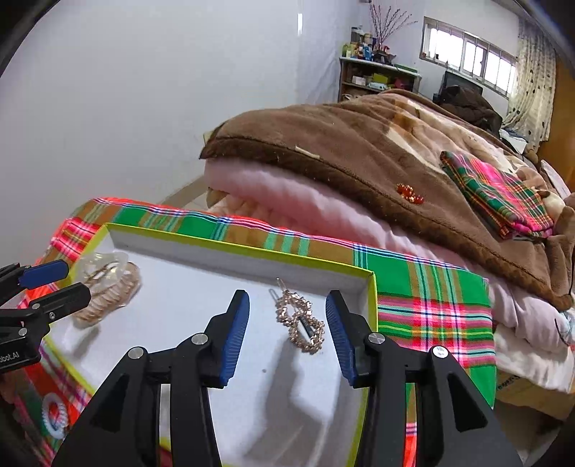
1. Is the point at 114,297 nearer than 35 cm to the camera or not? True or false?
True
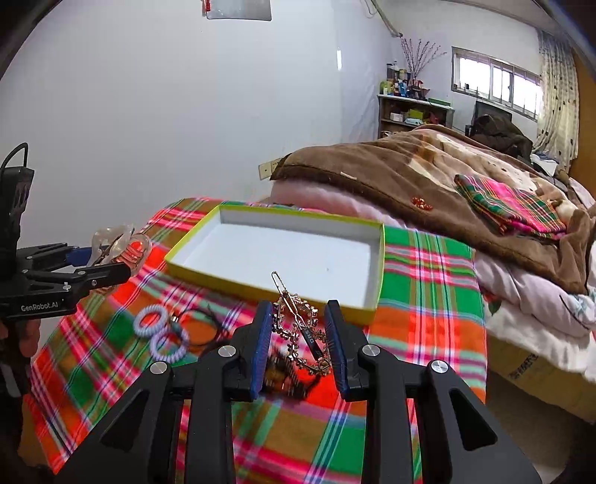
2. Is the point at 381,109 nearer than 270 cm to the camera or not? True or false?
True
